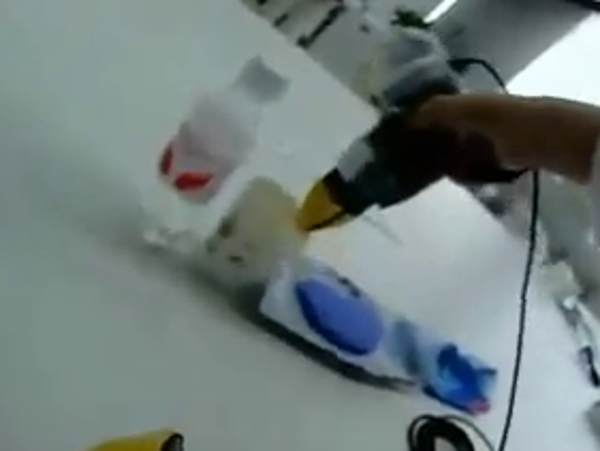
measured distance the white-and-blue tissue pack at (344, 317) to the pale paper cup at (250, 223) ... 162mm
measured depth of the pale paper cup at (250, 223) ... 363mm
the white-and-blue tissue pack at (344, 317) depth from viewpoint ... 462mm
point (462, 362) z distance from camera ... 527mm
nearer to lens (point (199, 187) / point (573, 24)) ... Point (199, 187)
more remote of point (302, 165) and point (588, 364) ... Point (588, 364)
